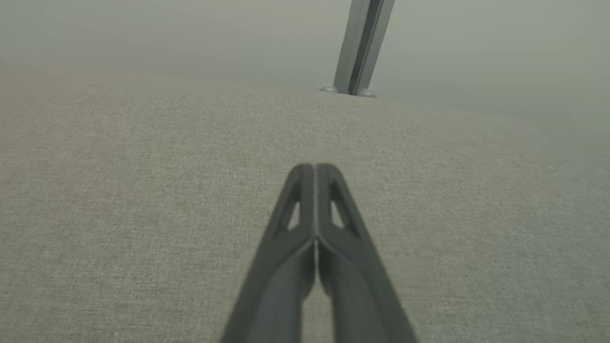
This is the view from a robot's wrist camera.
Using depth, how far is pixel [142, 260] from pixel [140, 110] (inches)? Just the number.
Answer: 6.8
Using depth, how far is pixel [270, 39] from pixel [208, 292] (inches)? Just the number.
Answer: 22.1
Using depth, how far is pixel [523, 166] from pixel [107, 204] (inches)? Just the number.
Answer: 13.9
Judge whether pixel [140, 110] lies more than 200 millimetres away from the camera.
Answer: Yes
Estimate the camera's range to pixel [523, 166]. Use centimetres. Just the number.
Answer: 37.7
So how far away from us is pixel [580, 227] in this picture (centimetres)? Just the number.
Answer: 31.2
